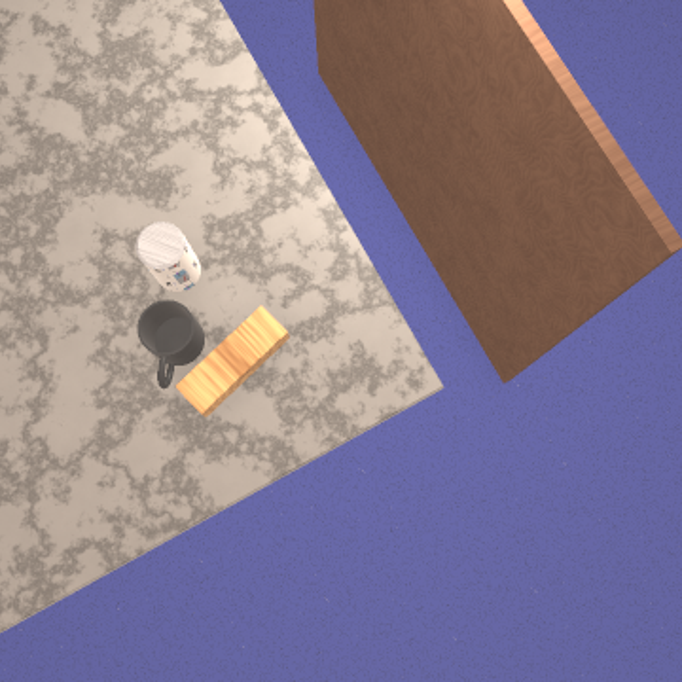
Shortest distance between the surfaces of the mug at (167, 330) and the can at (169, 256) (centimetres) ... 3
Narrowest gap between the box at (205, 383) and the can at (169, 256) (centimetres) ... 10
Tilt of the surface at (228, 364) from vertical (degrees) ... 90
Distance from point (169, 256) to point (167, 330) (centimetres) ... 14
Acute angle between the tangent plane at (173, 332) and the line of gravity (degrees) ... 89
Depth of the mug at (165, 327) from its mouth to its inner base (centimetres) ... 8
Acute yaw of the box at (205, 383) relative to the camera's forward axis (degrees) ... 48
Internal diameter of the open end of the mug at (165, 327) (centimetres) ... 7
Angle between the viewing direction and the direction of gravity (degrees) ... 12
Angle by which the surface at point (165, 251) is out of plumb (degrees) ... 89
